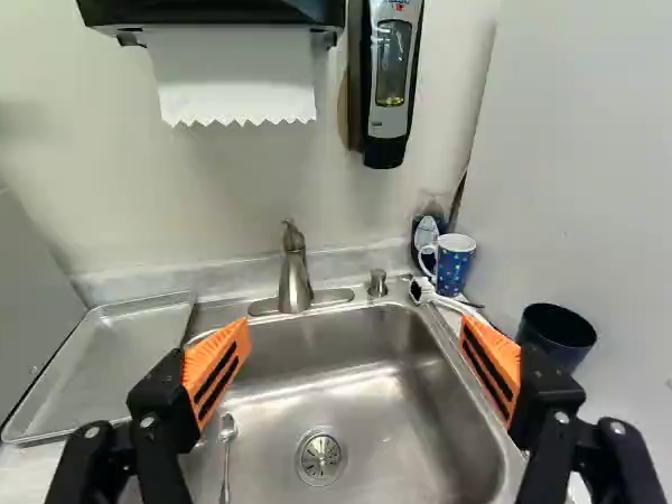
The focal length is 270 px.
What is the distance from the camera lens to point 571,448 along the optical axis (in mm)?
85

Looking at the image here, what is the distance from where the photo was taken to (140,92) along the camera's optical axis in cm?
50.1

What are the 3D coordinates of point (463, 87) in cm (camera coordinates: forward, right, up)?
(57.8, 27.9, 35.9)

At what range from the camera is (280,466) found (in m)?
0.551

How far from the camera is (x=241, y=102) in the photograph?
0.371m

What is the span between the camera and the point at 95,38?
0.453 m

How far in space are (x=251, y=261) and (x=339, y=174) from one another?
0.309m

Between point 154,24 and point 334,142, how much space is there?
1.168ft

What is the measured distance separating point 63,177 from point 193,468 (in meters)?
0.618

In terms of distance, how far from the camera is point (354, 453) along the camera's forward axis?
22.01 inches

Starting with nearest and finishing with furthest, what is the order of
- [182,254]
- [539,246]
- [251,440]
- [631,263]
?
[631,263] < [539,246] < [251,440] < [182,254]

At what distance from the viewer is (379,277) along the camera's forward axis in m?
0.657

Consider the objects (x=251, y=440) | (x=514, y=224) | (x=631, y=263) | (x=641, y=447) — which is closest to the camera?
(x=641, y=447)

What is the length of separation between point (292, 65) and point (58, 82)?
0.426 metres

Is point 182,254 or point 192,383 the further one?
point 182,254

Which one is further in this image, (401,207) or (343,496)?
(401,207)

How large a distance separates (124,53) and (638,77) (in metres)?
0.742

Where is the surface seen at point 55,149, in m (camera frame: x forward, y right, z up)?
(0.517, -0.517, 0.189)

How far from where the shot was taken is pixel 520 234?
0.480 metres

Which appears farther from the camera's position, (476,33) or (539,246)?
(476,33)

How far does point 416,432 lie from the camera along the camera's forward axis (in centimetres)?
57.1

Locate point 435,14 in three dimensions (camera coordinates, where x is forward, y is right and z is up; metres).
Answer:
(0.504, 0.188, 0.451)

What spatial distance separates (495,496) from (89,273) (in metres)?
0.882
